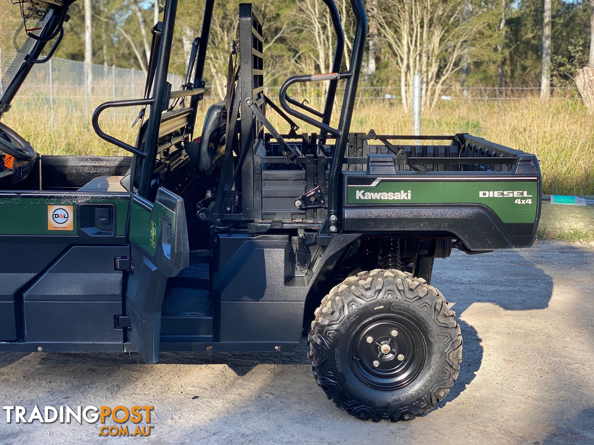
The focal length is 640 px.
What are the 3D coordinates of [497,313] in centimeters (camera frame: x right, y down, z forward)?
(154, 70, 487)

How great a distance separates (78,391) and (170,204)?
4.72 ft

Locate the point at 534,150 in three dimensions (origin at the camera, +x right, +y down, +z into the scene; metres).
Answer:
(3.27, -0.99, 8.73)

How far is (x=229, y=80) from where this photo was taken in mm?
3340

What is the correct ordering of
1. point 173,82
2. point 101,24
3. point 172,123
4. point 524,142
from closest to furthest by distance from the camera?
point 172,123 < point 524,142 < point 173,82 < point 101,24

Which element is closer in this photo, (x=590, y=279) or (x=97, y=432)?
(x=97, y=432)

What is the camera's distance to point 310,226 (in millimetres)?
3143

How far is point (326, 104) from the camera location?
13.9 ft

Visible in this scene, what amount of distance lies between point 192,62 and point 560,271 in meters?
4.00

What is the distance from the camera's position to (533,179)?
3.04 meters

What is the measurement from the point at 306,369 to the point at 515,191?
5.32 ft

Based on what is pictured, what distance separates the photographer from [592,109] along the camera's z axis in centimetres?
1163

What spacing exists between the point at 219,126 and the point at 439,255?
1504 millimetres

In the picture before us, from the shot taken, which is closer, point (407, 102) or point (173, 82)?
point (407, 102)

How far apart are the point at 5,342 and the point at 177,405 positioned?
90cm

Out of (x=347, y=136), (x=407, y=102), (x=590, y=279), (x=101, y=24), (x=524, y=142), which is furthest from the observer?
(x=101, y=24)

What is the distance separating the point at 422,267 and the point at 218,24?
17.2m

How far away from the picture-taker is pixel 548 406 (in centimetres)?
332

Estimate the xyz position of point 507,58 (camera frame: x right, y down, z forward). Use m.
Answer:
(10.43, -8.15, 31.53)

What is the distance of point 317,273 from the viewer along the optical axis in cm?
314

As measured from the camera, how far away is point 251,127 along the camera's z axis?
3102 mm

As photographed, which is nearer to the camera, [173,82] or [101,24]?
[173,82]

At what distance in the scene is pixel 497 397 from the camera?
3434 mm
